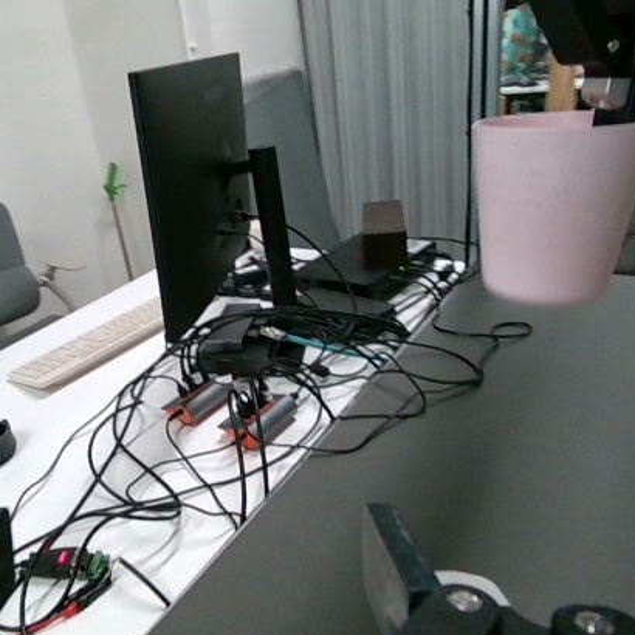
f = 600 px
Using the gripper's own axes, the move from the fingertips to the pink cup at pixel (558, 178) is 0.20 m to the right, 0.13 m up and 0.20 m forward.
